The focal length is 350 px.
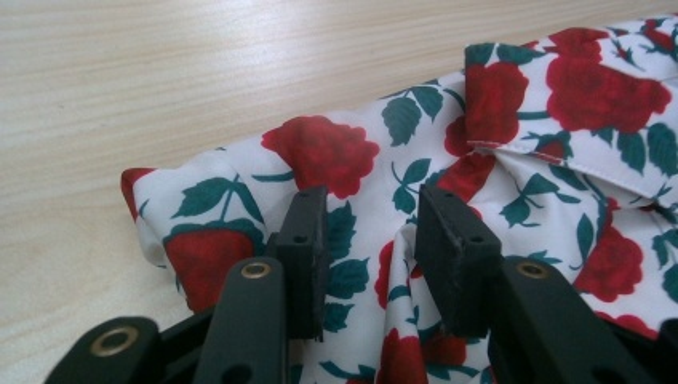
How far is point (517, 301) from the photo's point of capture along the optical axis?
6.0 centimetres

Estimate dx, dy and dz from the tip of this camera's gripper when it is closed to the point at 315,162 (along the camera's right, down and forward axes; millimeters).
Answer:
(-17, -16, -10)

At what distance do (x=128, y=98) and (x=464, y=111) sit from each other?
0.13 meters

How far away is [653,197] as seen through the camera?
13.3 centimetres

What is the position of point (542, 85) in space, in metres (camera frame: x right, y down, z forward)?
(0.083, -0.044, 0.141)

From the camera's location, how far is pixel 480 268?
0.07 m

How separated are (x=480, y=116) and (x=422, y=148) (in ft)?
0.09

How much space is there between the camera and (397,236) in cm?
10.0

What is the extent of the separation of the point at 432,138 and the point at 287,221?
7.3 cm

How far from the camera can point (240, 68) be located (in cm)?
15.1

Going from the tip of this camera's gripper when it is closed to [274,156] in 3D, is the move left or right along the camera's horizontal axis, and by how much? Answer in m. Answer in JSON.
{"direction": "left", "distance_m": 0.029}

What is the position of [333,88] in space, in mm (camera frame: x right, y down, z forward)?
(-3, -46, 153)

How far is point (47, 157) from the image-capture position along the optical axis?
117 mm

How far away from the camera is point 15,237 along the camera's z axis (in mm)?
102

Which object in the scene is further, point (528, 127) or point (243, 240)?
point (528, 127)

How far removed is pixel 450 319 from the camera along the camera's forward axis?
7.6 cm

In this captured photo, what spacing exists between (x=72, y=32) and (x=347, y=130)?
5.16 inches

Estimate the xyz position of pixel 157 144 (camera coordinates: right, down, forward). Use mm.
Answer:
(-66, -17, 126)

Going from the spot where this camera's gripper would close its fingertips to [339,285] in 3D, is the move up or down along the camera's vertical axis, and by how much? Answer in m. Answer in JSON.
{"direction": "down", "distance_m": 0.017}

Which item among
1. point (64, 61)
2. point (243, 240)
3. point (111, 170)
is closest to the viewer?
point (243, 240)

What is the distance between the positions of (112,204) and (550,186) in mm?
147

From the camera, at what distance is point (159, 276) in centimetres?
9.7

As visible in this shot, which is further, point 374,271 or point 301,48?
point 301,48

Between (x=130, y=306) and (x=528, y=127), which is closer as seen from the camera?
(x=130, y=306)

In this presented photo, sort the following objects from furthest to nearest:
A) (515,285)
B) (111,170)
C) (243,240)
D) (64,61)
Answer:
1. (64,61)
2. (111,170)
3. (243,240)
4. (515,285)

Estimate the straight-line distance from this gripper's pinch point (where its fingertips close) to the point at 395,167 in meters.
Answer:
0.02
